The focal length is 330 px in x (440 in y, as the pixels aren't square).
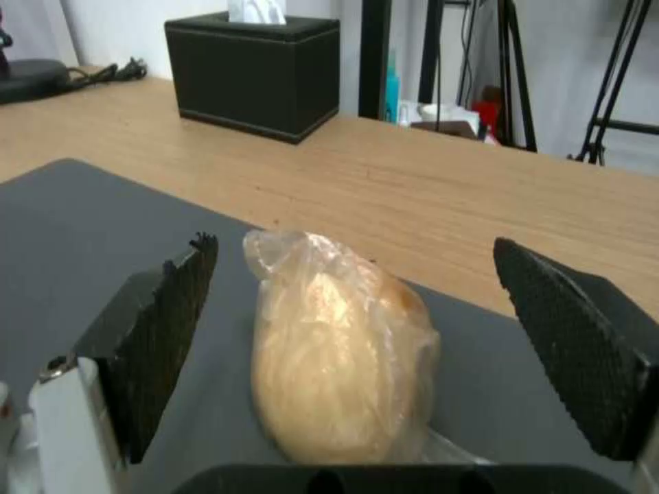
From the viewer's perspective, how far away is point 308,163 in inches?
14.58

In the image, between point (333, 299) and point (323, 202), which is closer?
point (333, 299)

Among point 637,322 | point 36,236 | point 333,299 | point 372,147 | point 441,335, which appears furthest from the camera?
point 372,147

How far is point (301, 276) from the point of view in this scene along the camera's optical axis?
0.444 ft

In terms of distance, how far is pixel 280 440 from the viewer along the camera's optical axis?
0.14 meters

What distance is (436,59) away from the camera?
1.05 m

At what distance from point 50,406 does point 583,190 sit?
1.332ft

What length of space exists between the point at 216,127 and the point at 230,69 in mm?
67

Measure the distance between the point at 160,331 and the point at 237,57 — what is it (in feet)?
1.21

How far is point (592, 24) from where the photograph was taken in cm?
197.3

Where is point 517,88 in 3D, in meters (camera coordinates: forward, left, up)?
(2.196, -1.233, 0.777)

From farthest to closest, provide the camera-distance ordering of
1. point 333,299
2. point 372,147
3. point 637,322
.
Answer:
1. point 372,147
2. point 333,299
3. point 637,322

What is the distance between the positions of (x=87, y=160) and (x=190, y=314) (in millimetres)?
371

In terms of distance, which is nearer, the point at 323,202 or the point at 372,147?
the point at 323,202

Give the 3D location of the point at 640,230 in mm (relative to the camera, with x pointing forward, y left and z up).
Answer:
(278, -260, 9)

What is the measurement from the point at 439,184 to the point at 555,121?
2.46 meters

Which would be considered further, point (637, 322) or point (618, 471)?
point (618, 471)

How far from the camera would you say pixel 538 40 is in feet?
6.99

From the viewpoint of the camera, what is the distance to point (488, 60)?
2258mm

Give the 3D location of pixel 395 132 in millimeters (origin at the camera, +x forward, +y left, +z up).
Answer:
(438, -85, 112)

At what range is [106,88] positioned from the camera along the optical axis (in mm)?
587

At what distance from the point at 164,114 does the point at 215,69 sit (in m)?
0.12

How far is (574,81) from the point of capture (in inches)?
83.57
